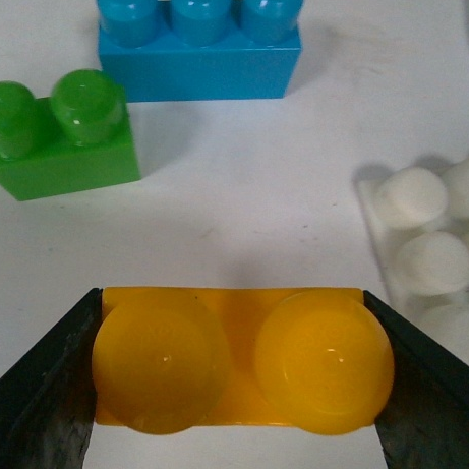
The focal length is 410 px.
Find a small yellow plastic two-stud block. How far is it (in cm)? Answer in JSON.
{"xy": [186, 357], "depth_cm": 7.4}
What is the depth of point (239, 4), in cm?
18.5
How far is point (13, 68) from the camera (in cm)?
22.4
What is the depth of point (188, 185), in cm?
20.5
